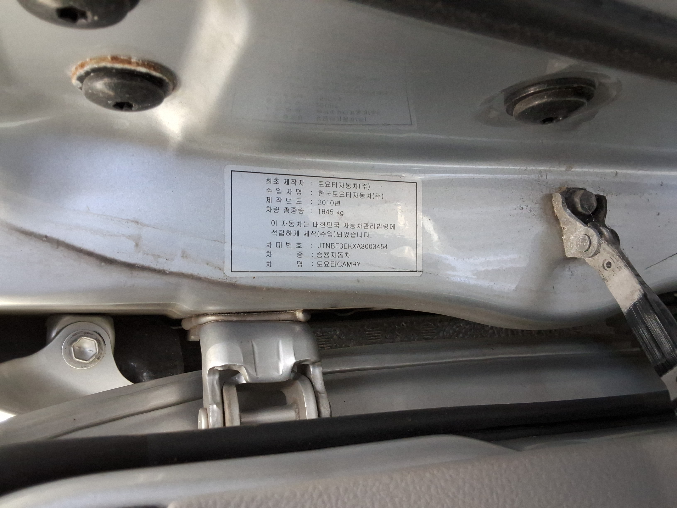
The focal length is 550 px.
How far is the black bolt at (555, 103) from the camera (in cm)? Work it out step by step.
Edge pixels: (506, 111), (595, 89)
Physical size ~ 3.4 cm
Size in pixels = sqrt((595 - 506)**2 + (111 - 89)**2) = 92 px
Distance from the camera = focal length * physical size / size in pixels = 550 * 3.4 / 92 = 20.3 cm
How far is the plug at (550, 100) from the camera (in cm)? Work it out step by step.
Edge pixels: (506, 112), (595, 89)
Physical size ~ 3.4 cm
Size in pixels = sqrt((595 - 506)**2 + (112 - 89)**2) = 92 px
Distance from the camera = focal length * physical size / size in pixels = 550 * 3.4 / 92 = 20.3 cm
